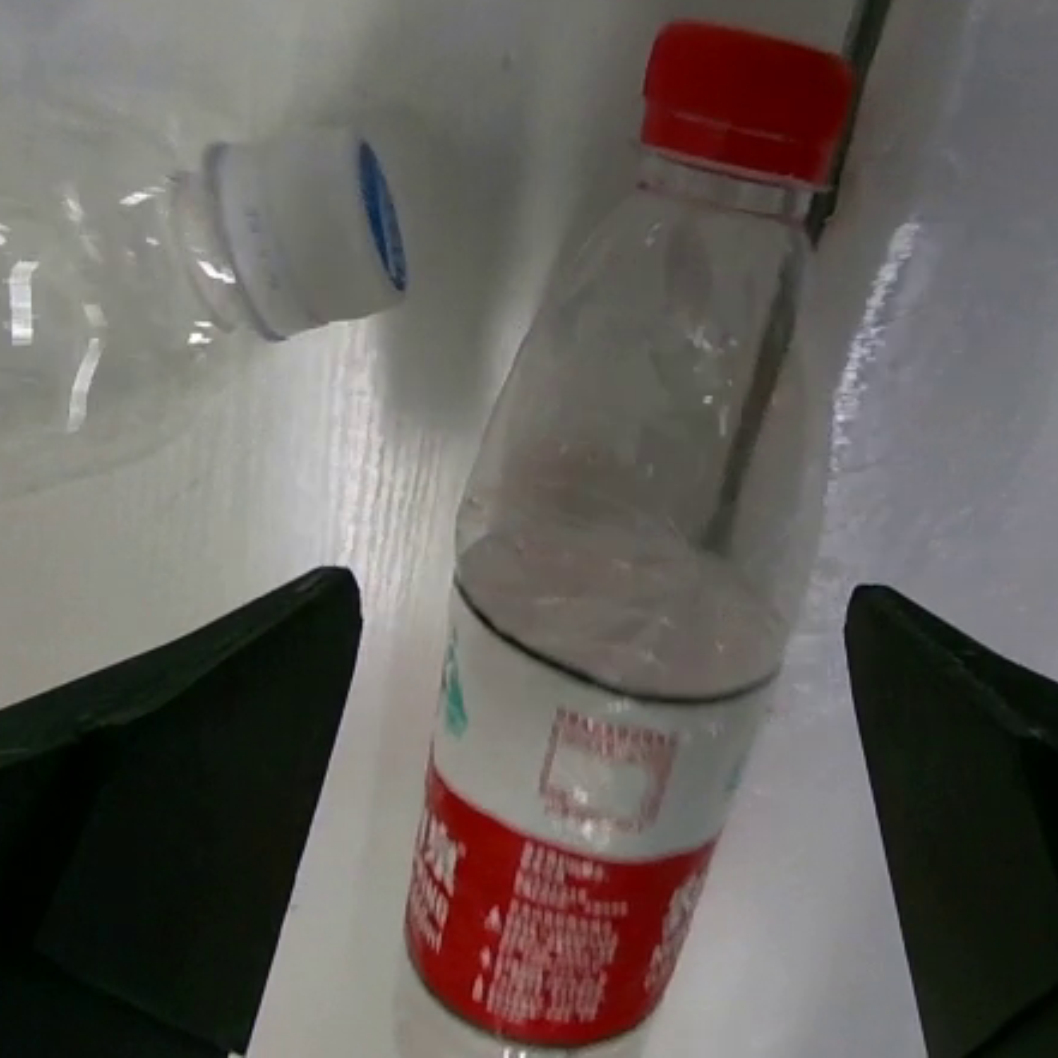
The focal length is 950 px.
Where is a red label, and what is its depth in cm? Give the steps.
Pixel: (548, 944)
Opposite edges: (410, 886), (674, 958)
Size in pixels = √((674 - 410)² + (958 - 886)²) = 274 px
Real size ≈ 5.6 cm
Distance = focal length · real size / size in pixels = 950 · 5.6 / 274 = 19.4 cm
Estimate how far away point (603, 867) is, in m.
0.169
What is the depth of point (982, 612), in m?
0.223
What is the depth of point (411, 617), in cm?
21.7
